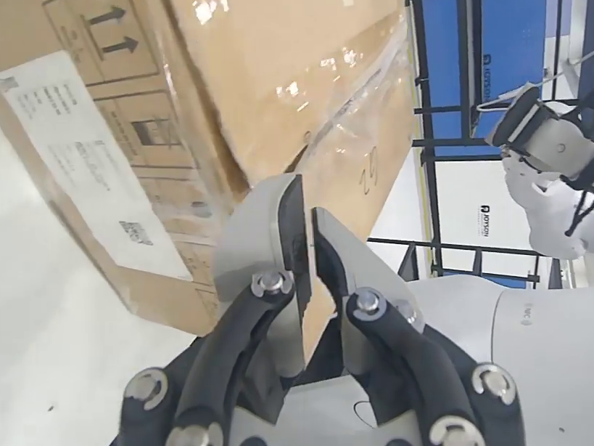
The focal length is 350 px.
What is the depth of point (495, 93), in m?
2.88
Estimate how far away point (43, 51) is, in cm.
13.5
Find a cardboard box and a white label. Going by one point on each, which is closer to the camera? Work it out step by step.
Cardboard box: pixel (163, 42), depth ~ 11.1 cm
White label: pixel (47, 95), depth ~ 15.0 cm
Comparison: 11.1 < 15.0
Closer to the camera: cardboard box
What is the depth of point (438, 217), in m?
3.75
